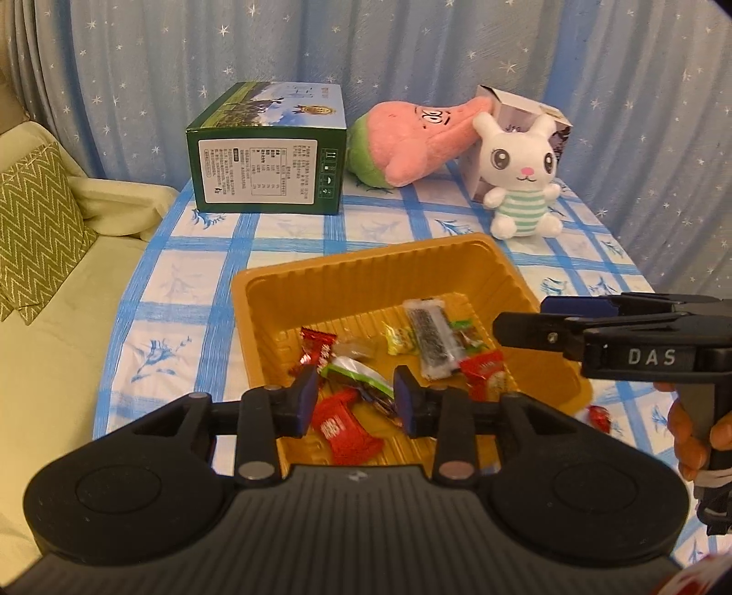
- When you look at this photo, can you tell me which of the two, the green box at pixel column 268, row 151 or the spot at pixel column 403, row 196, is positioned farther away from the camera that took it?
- Given the green box at pixel column 268, row 151 and the spot at pixel column 403, row 196, the farther one from the lens is the spot at pixel column 403, row 196.
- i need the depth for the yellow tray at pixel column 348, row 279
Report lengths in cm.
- The yellow tray at pixel column 348, row 279 has a depth from the camera of 31.8cm.
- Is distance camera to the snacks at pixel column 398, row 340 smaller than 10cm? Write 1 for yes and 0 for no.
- 0
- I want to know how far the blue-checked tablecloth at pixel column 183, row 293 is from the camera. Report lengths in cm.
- Relative to the camera, the blue-checked tablecloth at pixel column 183, row 293 sits at a depth of 33.9cm.
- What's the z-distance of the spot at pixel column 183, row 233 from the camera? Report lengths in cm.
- The spot at pixel column 183, row 233 appears at a camera distance of 40.4cm.
